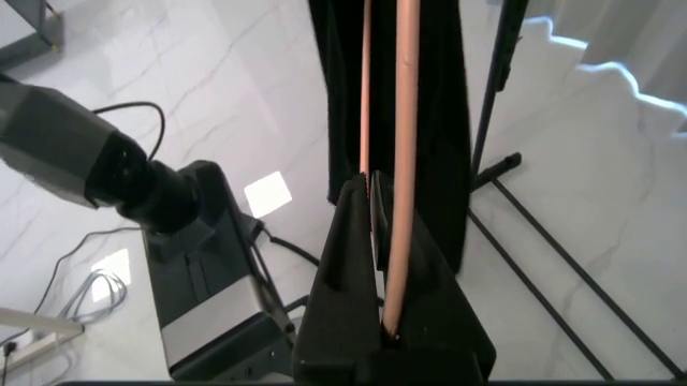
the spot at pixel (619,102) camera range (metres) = 1.2
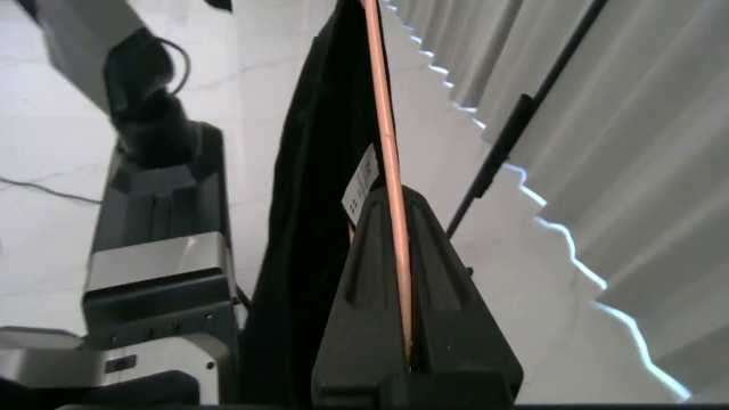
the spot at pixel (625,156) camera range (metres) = 1.3
